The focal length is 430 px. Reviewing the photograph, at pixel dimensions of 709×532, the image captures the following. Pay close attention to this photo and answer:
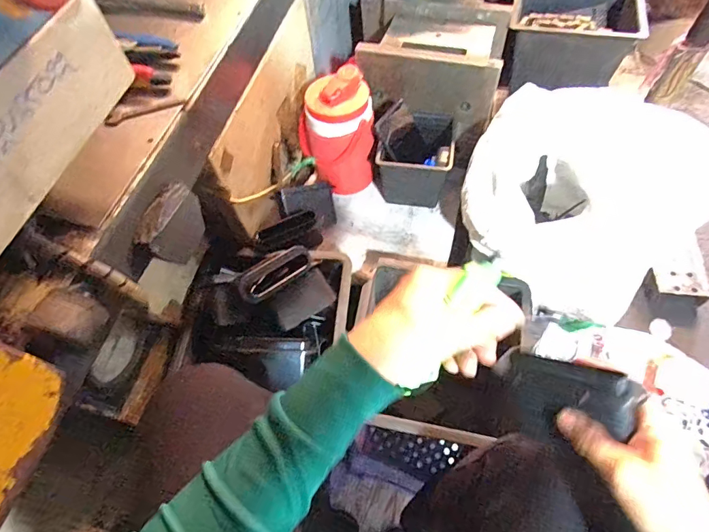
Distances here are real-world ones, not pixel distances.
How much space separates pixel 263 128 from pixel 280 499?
1.895 feet

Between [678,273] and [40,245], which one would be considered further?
[678,273]

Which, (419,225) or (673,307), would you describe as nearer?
(419,225)

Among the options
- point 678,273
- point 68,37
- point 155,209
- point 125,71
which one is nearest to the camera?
point 68,37

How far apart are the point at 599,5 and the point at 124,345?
3.648 feet

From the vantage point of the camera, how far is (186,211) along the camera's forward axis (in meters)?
0.503

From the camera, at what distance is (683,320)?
114.0cm

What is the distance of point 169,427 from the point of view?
0.778 metres

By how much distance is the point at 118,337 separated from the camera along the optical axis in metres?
0.558

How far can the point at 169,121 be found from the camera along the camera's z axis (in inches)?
19.13

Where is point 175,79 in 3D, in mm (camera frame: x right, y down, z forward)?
(-217, -227, 517)

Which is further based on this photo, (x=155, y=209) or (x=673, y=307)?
(x=673, y=307)

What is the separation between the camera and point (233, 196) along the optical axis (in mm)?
648

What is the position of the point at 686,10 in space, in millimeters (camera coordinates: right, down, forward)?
(1400, -1076, 1793)

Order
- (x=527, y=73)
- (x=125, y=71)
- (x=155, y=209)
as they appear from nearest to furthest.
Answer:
(x=125, y=71)
(x=155, y=209)
(x=527, y=73)

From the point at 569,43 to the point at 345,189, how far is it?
1.765 feet

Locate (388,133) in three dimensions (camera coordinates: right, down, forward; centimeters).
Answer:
(6.8, -26.6, 85.6)

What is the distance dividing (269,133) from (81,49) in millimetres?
411

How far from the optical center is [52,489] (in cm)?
67.7

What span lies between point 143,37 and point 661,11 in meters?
2.218

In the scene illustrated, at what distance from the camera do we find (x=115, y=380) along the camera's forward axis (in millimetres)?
581

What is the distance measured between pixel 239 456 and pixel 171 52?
0.490 metres

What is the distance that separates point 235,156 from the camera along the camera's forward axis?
24.93 inches
